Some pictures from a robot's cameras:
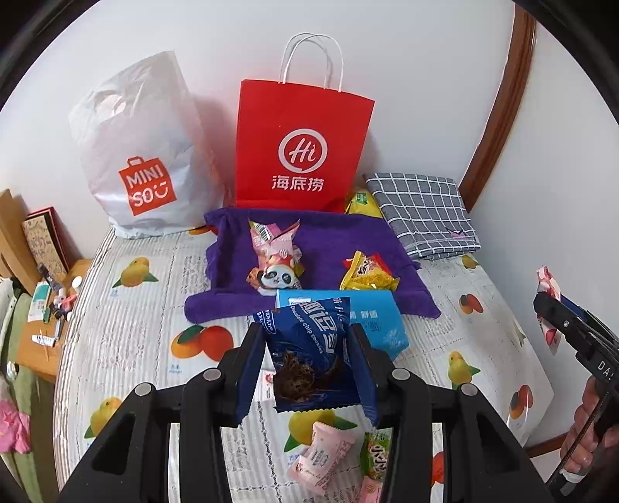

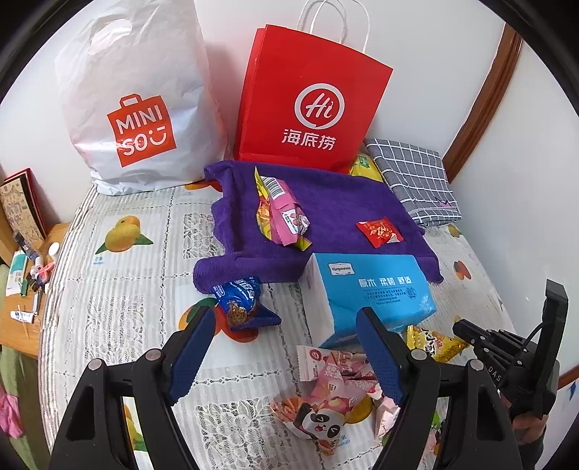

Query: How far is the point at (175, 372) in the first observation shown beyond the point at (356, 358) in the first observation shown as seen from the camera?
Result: 5.6 inches.
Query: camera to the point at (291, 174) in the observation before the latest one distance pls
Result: 15.9 inches.
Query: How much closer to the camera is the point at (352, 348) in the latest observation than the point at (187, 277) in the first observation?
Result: 4.3 inches.
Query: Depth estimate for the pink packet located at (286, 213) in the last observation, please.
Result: 9.5 inches.
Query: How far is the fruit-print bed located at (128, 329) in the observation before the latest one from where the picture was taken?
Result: 10.0 inches.
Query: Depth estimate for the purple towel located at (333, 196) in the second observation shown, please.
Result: 15.9 inches.
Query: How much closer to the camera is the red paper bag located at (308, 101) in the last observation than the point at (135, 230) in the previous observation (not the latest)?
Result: 3.0 inches.
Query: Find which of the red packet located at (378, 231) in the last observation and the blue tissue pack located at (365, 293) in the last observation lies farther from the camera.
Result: The red packet.
